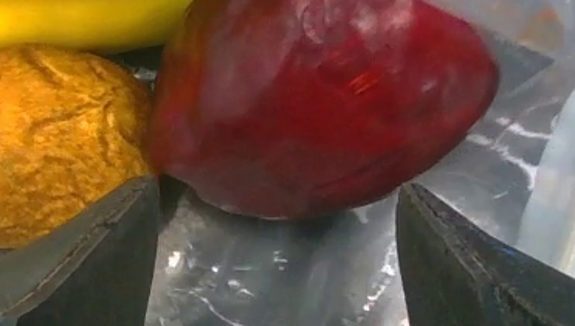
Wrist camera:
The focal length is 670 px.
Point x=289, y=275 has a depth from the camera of 7.9 inches.
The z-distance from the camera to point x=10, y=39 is 6.5 inches.
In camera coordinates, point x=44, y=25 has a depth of 6.5 inches.
